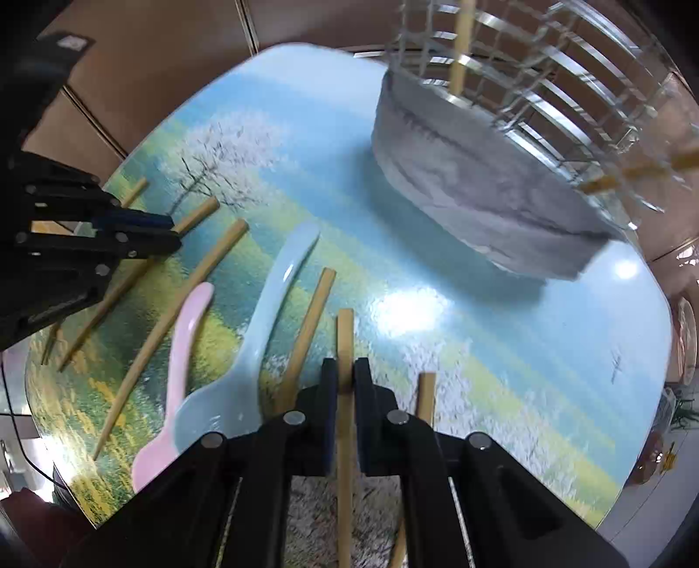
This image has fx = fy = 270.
For this image, determine the depth of the spot at pixel <455, 123>. [inches] Format: JSON -> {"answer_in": 3.5}
Find the distance between the spot at pixel <224, 404> and the camera. [inches] Format: JSON -> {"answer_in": 4.9}
Give the 3D distance separating the spot at pixel <455, 123> and the spot at pixel <310, 189>. [inches] Format: JSON -> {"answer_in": 4.1}
Can you estimate how far the spot at pixel <224, 404> is from the spot at pixel <337, 112>? [inches] Format: JSON -> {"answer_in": 8.9}
Is the separation between the spot at pixel <367, 289> and the camera under 3.1 inches? Format: JSON -> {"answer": false}
Tell me how far into the scene the spot at pixel <310, 189> sits, measured from the camera. [inches] Format: JSON -> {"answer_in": 6.5}
Along the viewing direction, how far away is the spot at pixel <337, 112>? [inches] Format: JSON -> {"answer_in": 7.3}
